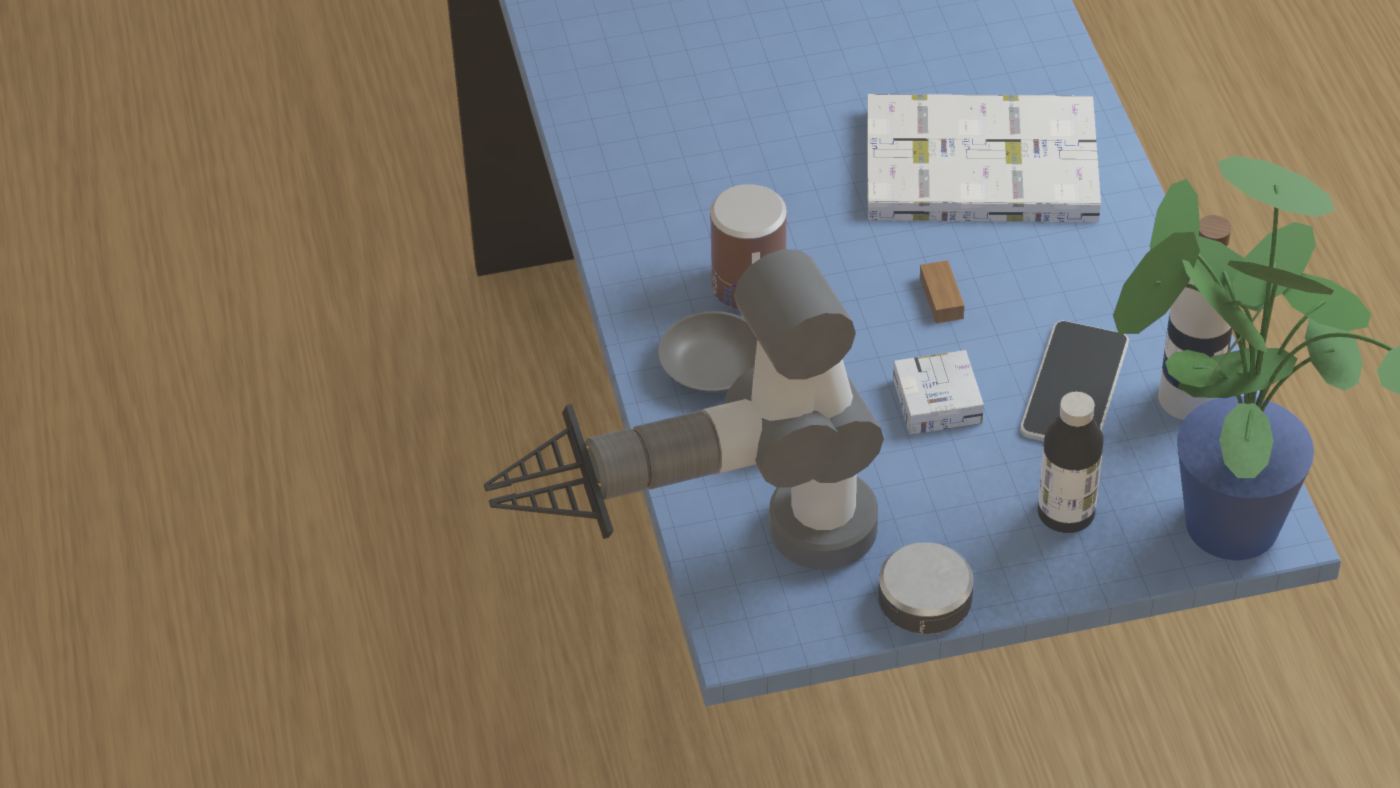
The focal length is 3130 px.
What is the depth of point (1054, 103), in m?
3.246
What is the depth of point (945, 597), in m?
2.802
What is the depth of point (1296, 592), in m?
3.951
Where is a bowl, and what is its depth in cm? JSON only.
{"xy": [708, 350], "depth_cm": 305.2}
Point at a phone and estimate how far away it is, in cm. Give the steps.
Position in the image: (1074, 370)
Edge pixels: (1038, 374), (1111, 396)
Size in pixels = √((1111 − 1038)² + (396 − 374)²) = 76 px
True size ≈ 7.3 cm
Depth = focal length × true size / size in pixels = 3130 × 7.3 / 76 = 300.6 cm
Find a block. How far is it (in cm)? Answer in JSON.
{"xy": [942, 291], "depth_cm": 307.7}
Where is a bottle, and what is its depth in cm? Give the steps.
Position in the image: (1071, 466)
Edge pixels: (1042, 459), (1100, 465)
Size in pixels = √((1100 − 1042)² + (465 − 459)²) = 58 px
True size ≈ 5.3 cm
Depth = focal length × true size / size in pixels = 3130 × 5.3 / 58 = 286.0 cm
